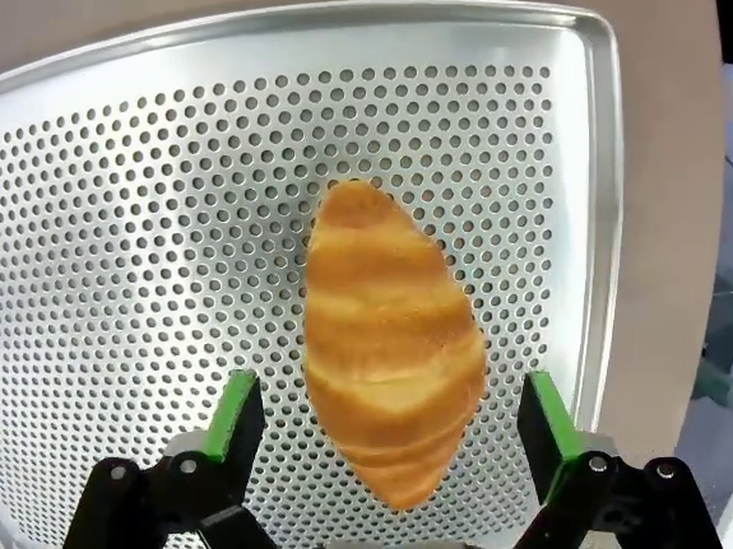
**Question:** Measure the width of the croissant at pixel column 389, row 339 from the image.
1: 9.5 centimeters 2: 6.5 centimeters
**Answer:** 2

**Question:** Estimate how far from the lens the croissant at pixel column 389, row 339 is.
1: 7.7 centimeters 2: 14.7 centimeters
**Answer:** 2

